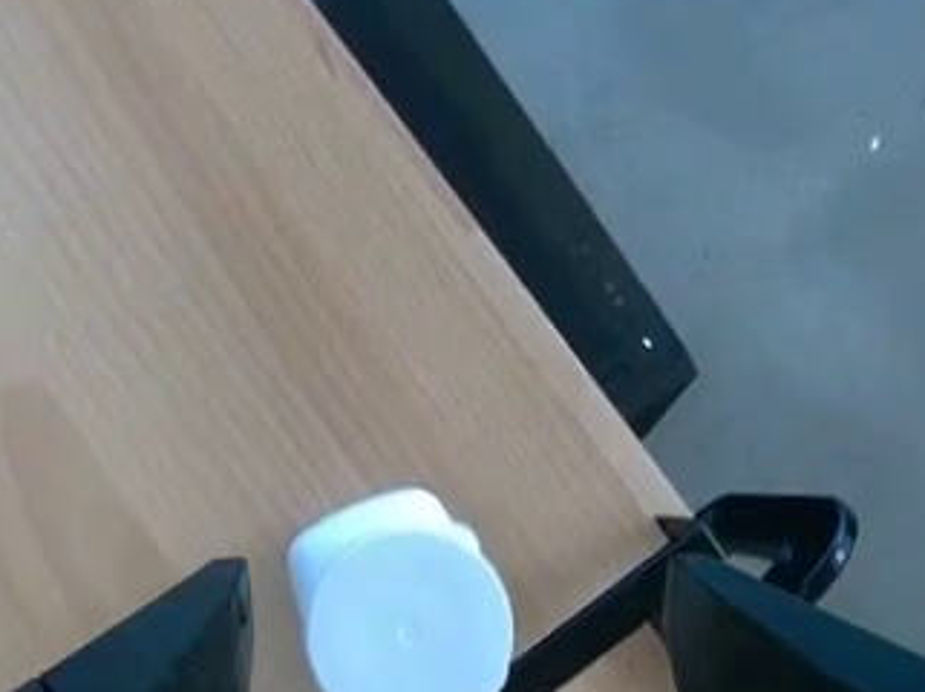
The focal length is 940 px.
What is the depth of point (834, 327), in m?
1.31
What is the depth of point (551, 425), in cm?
26.6
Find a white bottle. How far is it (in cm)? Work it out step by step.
Position in the image: (401, 615)
Endpoints: (305, 659), (497, 573)
Size in the image = √((497 - 305)² + (659 - 573)²) = 210 px
Actual size ≈ 3.9 cm
Depth = focal length · actual size / size in the image = 940 · 3.9 / 210 = 17.5 cm
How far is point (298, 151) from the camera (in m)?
0.27
